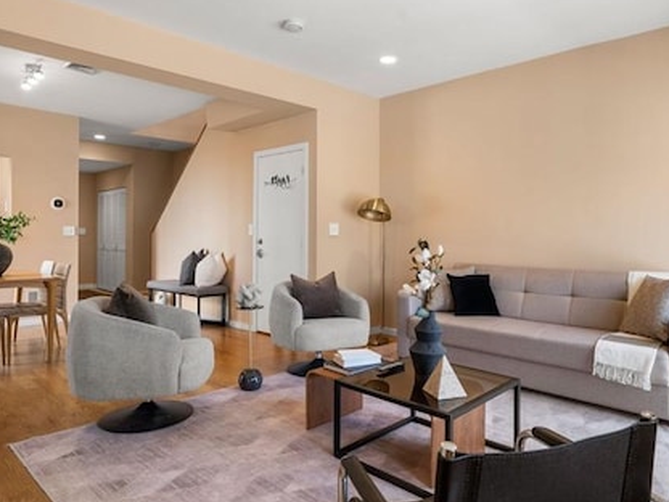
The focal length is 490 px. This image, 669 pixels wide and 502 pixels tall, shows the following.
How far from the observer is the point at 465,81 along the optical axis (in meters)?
4.63

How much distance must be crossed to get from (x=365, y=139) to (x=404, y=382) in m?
3.33

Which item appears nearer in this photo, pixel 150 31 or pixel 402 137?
pixel 150 31

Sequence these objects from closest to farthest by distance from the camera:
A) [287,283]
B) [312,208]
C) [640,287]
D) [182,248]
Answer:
1. [640,287]
2. [287,283]
3. [312,208]
4. [182,248]

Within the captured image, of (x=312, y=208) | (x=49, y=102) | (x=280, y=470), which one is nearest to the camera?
(x=280, y=470)

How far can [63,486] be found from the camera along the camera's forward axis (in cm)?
230

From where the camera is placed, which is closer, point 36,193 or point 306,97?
point 306,97

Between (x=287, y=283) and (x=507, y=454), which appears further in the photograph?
(x=287, y=283)

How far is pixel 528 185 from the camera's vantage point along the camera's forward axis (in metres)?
4.23

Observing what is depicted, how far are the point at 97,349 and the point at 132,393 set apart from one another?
0.30 metres

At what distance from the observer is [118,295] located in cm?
296

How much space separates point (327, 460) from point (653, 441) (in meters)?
1.75

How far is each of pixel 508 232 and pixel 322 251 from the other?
176 centimetres

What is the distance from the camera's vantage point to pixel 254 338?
5.27 m

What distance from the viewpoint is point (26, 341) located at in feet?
17.2

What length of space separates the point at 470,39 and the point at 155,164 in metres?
6.81

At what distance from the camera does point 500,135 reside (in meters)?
4.39

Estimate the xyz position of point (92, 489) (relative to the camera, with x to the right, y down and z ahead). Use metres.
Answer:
(-1.07, 1.06, 2.27)

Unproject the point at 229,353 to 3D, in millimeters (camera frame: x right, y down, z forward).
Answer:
(-988, 958, 4725)

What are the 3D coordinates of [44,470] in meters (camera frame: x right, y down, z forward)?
(-1.38, 1.04, 2.45)

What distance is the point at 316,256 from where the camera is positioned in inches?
188

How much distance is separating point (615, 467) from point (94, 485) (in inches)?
86.6

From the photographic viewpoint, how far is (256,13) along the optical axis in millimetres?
3262
